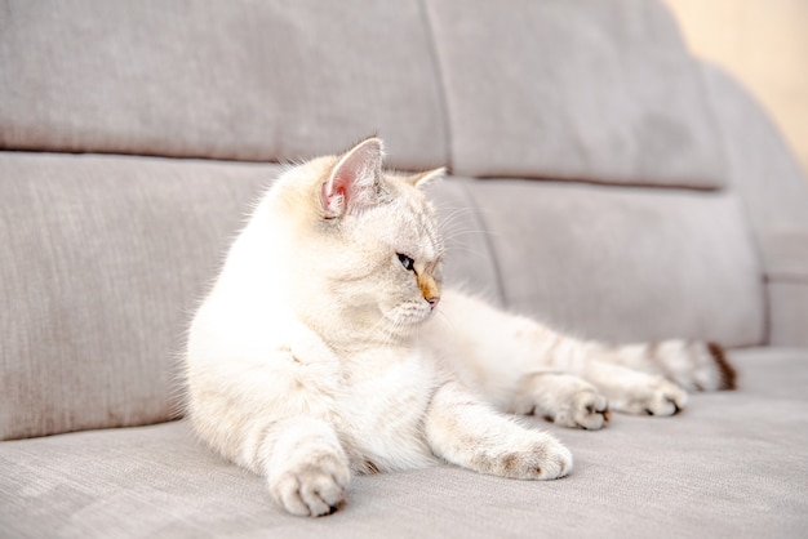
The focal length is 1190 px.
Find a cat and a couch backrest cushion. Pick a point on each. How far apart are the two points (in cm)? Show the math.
Cat: pixel (394, 350), depth: about 123.4 cm
Couch backrest cushion: pixel (625, 259), depth: about 185.4 cm
Gap in the image plane: about 36.7 cm
Depth gap = 185.4 - 123.4 = 62.0 cm
Total distance = sqrt(gap in the image plane^2 + depth gap^2) = sqrt(36.7^2 + 62.0^2) = 72.0 cm
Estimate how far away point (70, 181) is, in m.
1.350
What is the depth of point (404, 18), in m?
1.723
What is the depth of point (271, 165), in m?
1.549
